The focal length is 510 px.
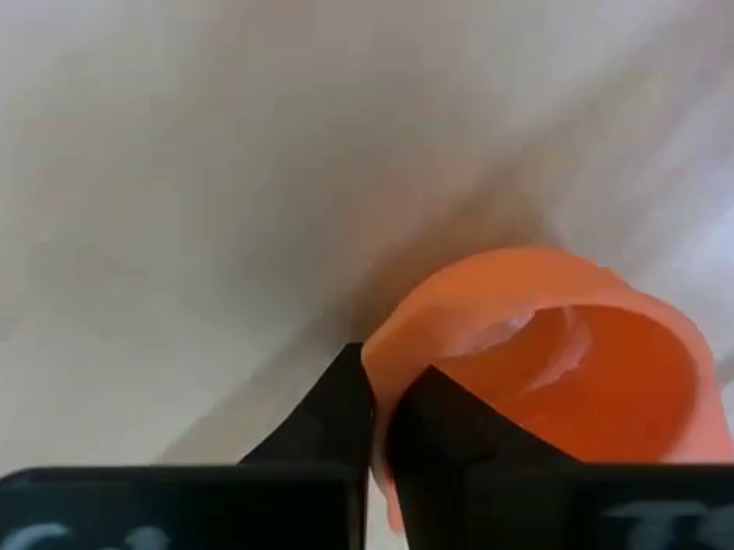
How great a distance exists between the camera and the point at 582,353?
4.58 inches

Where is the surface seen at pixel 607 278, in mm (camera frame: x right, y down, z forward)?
(44, 1, 96)

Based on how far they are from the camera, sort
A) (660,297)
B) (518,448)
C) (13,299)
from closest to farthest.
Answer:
(518,448) → (13,299) → (660,297)

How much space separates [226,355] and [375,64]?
2.33 inches

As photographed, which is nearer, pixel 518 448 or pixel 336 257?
pixel 518 448

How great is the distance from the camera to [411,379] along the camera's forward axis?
0.285ft

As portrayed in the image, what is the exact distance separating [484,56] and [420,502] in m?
0.068

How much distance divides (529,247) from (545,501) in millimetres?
62

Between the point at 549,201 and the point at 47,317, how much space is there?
9.3 centimetres

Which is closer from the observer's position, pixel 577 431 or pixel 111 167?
pixel 111 167

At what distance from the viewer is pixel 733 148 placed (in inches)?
3.66

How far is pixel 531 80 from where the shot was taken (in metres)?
0.081

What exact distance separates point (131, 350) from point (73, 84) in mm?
48

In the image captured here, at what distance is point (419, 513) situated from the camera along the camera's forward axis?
0.252ft

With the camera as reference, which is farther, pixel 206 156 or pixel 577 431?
pixel 577 431

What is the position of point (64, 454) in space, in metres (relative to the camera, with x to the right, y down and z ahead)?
(-0.065, 0.039, 0.103)

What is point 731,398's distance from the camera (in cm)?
12.7

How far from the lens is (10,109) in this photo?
0.069 meters

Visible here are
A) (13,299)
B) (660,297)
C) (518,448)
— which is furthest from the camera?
(660,297)

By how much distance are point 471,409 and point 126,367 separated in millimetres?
65

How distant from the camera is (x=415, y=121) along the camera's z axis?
0.266ft

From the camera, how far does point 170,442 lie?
105 millimetres

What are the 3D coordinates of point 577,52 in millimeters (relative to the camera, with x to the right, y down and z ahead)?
(32, -34, 80)
